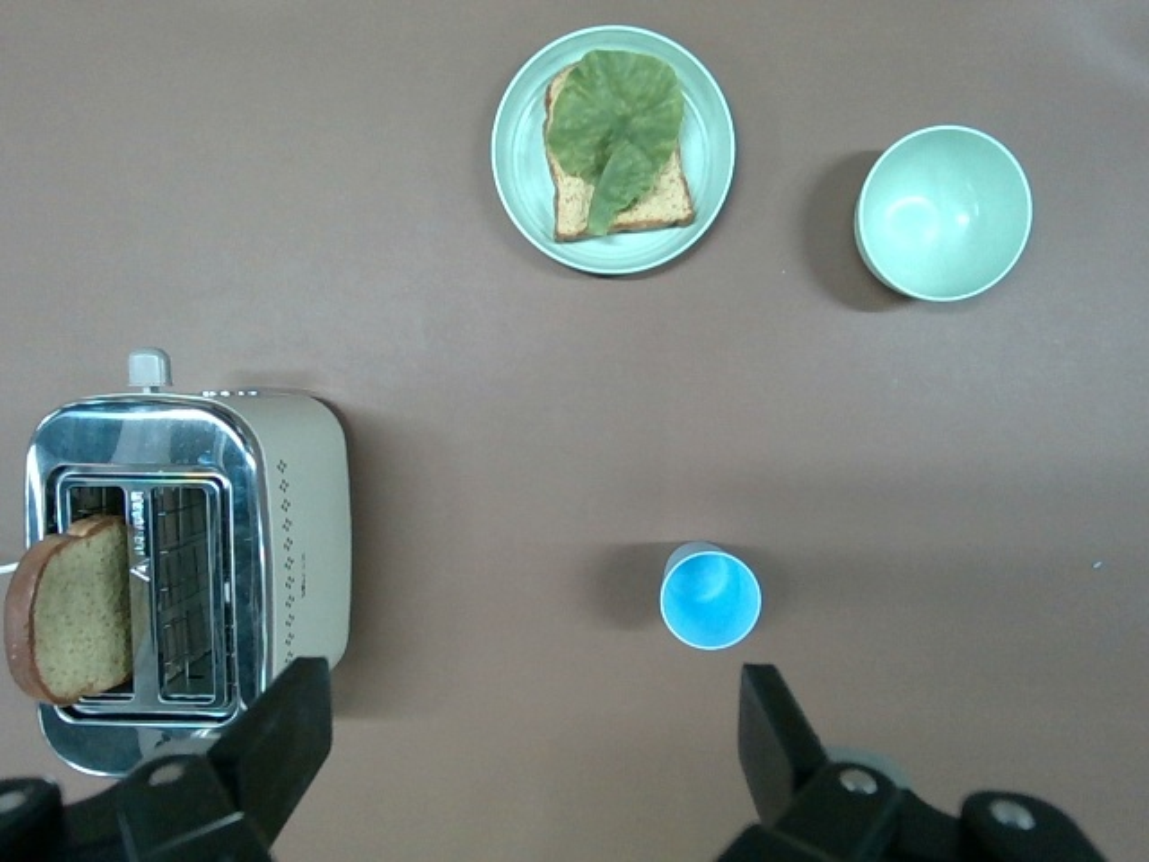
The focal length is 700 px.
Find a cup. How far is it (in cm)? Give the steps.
Location: (711, 593)
Edge pixels: (661, 596), (760, 596)
Size in pixels = 760 - 661 = 99 px
Real size ~ 8.3 cm
Distance from the camera = focal length * real size / size in pixels = 700 * 8.3 / 99 = 58.7 cm
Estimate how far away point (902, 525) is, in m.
0.614
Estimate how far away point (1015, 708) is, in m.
0.625
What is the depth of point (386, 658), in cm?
62.6
